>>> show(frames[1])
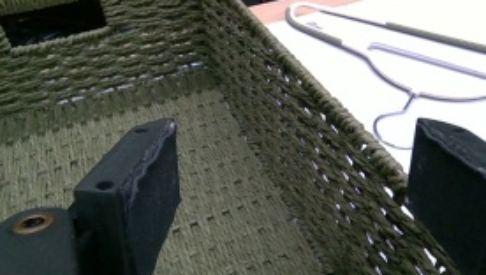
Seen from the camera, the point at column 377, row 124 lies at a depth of 34.2 centimeters.
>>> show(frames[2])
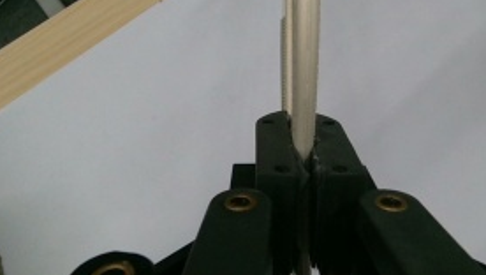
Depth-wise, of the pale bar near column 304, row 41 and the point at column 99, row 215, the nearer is the pale bar near column 304, row 41.
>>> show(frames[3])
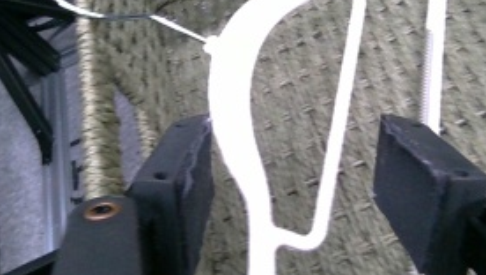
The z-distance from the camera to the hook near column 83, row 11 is 16.8 centimeters.
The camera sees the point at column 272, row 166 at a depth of 23.3 centimeters.
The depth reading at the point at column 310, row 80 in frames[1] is 19.9 centimeters.
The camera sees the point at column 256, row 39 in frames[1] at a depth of 25.4 centimeters.
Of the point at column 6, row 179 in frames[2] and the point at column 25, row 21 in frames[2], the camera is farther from the point at column 25, row 21 in frames[2].
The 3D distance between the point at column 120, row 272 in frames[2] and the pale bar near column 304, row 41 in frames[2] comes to 6.1 centimeters.
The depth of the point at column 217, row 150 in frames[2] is 28.3 centimeters.
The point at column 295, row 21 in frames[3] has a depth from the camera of 27.8 centimeters.
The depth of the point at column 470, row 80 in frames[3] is 21.9 centimeters.
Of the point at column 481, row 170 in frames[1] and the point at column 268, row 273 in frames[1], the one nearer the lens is the point at column 481, row 170 in frames[1].
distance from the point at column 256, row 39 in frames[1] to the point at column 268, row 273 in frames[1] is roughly 15.2 centimeters
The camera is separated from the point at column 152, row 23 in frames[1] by 37.1 centimeters.
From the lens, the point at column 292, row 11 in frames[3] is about 28.2 centimeters away.
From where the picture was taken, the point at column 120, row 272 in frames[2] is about 6.3 centimeters away.
